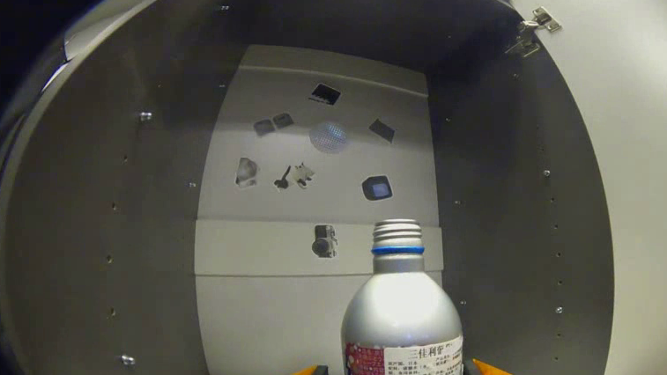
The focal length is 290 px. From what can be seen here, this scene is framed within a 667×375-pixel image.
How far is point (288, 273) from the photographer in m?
0.327

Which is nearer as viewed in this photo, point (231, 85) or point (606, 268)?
point (606, 268)

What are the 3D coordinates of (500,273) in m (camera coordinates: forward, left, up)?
(0.268, -0.192, -0.108)

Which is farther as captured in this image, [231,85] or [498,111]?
[231,85]

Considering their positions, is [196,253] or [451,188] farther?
[451,188]

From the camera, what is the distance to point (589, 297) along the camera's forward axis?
0.491 ft

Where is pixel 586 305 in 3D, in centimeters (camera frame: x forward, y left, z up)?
(15.0, -21.8, -10.8)

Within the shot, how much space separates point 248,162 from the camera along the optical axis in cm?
37.2

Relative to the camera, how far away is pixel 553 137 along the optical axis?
224mm

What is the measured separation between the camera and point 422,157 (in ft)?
1.459

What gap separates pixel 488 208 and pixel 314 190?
22.8cm

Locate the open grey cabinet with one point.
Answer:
(96, 253)

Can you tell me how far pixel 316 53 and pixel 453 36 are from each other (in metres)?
0.240

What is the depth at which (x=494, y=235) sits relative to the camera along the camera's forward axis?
0.291 m

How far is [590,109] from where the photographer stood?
0.173m

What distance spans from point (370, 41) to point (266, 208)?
36.7cm

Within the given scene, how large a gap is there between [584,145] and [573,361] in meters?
0.239

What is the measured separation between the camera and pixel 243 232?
33.2cm
